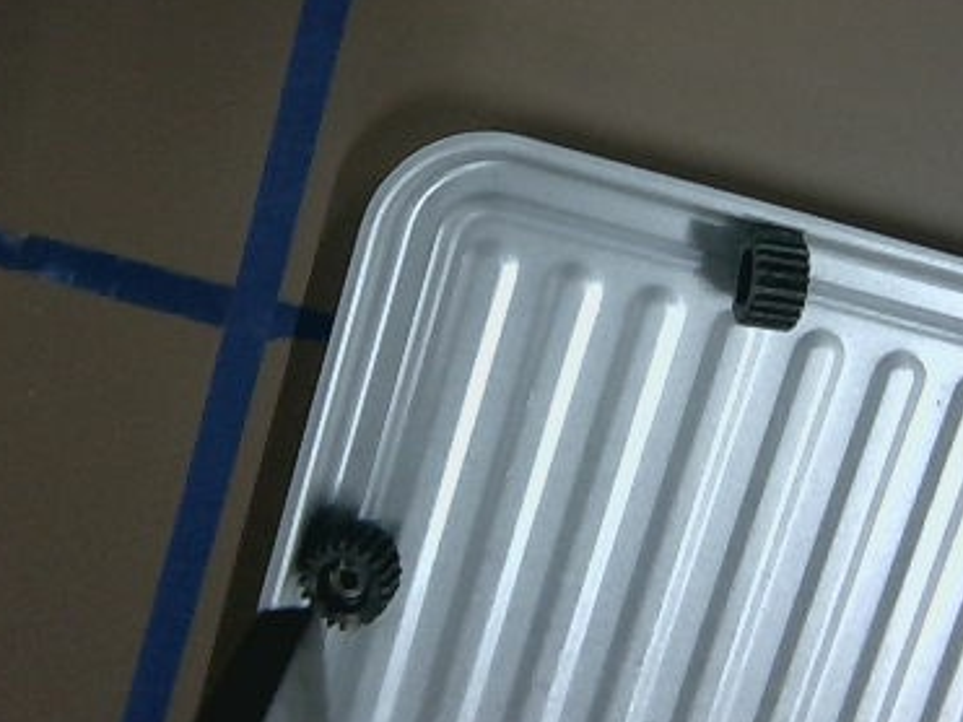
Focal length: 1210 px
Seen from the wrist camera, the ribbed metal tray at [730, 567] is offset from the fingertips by 21 millimetres right.
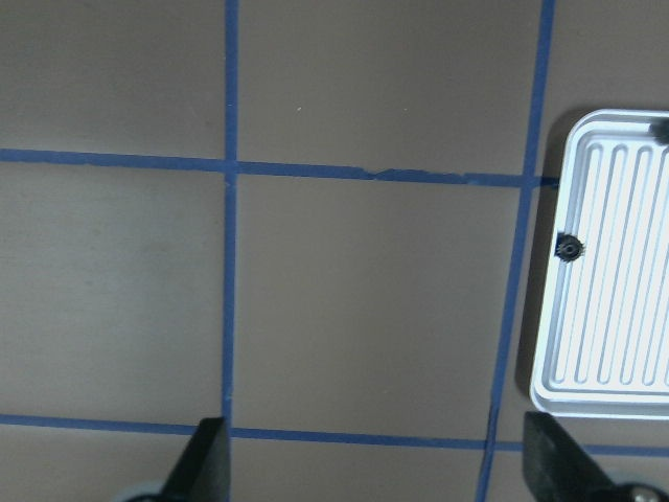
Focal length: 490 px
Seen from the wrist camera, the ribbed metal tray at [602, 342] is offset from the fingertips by 219 millimetres right.
